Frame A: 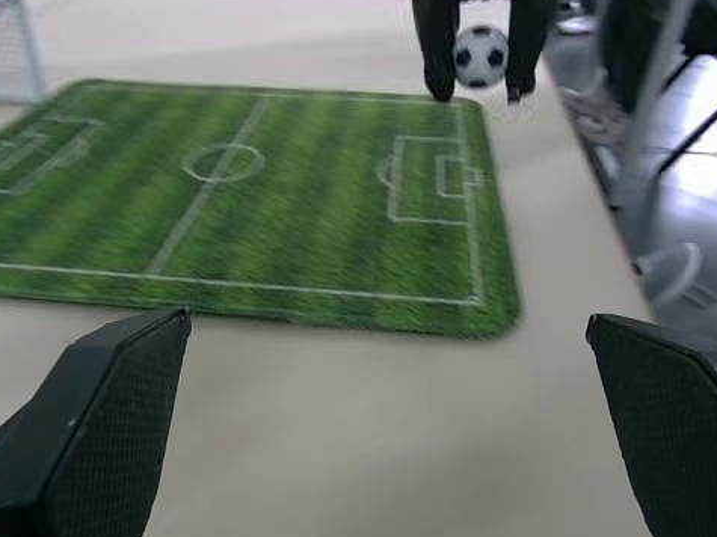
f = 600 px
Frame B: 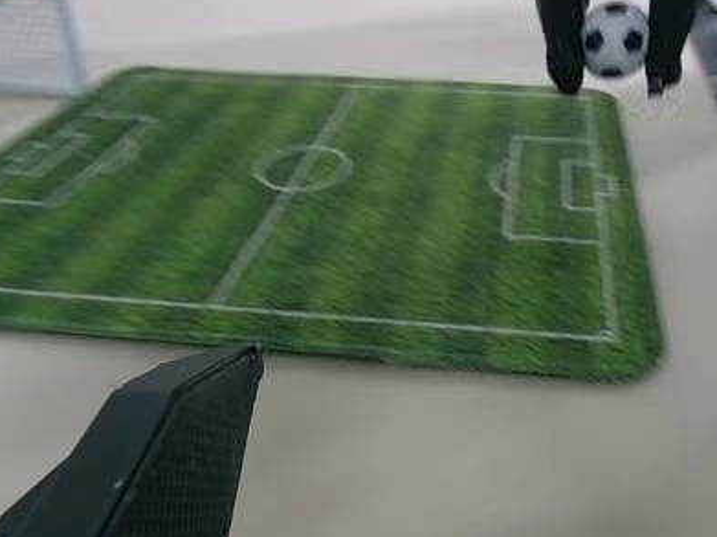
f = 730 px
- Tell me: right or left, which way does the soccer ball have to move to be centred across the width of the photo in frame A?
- Left.
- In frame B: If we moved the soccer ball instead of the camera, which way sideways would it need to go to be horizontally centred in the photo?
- Left.
